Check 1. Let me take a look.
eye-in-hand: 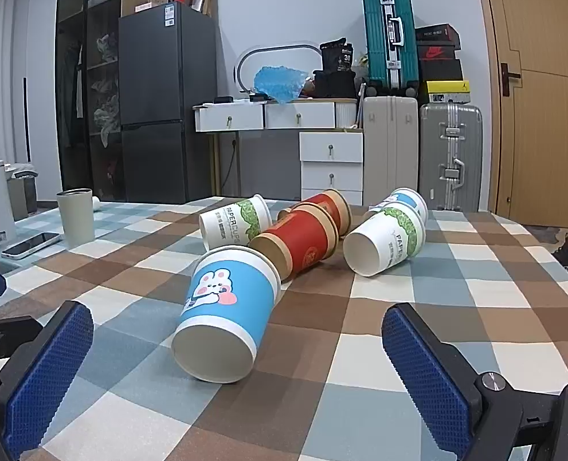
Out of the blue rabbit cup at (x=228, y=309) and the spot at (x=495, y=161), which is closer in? the blue rabbit cup at (x=228, y=309)
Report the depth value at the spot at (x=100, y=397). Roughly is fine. roughly 0.2 m
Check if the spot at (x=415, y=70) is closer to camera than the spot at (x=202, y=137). yes
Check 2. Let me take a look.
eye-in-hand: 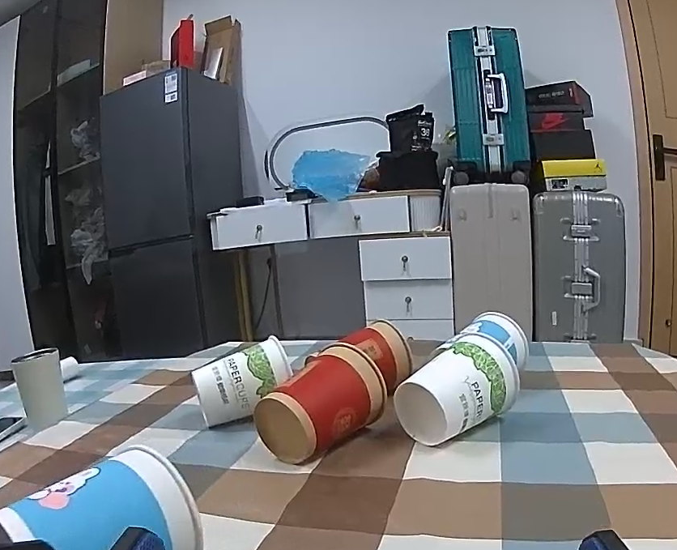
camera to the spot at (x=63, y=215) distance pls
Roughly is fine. roughly 2.4 m
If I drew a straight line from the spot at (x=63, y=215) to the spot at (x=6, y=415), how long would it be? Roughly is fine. roughly 1.9 m
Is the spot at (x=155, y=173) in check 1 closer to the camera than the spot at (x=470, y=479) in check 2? no
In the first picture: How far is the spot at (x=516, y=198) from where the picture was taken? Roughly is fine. roughly 2.2 m
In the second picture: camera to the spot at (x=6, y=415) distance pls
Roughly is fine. roughly 0.8 m
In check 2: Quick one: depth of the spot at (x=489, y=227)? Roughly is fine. roughly 1.8 m
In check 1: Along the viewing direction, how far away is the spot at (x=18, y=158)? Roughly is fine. roughly 2.5 m
